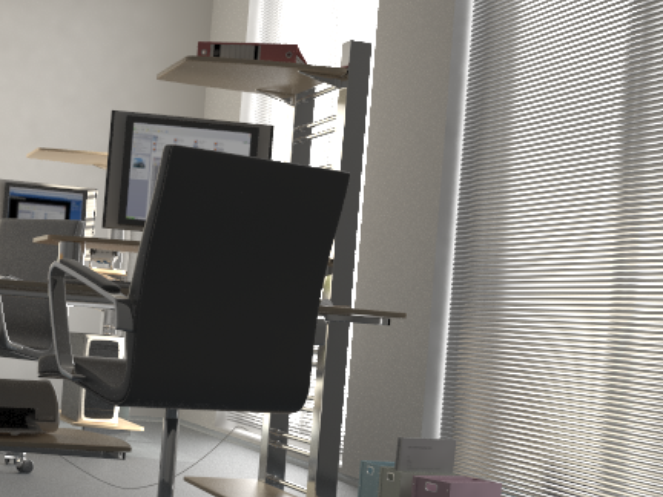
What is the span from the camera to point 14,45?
847cm

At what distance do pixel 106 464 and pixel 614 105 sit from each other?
9.13 ft

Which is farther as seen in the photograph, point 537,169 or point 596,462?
point 537,169

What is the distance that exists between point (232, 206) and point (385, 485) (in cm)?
206

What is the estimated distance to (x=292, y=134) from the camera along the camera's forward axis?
15.3 feet

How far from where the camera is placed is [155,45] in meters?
8.81

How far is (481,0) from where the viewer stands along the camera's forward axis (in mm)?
5519

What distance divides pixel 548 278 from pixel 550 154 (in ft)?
1.46

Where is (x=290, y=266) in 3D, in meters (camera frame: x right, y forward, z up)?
(-0.10, 3.24, -0.04)

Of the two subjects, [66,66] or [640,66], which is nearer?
[640,66]

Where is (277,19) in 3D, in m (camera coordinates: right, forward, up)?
(-0.32, 7.91, 1.32)

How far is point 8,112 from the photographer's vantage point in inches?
332

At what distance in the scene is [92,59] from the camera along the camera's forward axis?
864cm

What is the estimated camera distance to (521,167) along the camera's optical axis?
16.6 ft

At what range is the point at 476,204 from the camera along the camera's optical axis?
5.37 meters

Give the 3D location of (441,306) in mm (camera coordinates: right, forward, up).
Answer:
(438, 5505, -232)

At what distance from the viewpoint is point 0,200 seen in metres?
6.84

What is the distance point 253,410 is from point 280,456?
1371mm

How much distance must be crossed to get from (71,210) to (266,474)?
2.77m

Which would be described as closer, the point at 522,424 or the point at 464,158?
the point at 522,424

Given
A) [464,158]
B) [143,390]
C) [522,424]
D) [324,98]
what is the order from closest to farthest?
[143,390] < [522,424] < [464,158] < [324,98]

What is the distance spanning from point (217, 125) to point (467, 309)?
149cm

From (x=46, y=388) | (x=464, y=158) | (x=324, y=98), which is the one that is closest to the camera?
(x=46, y=388)
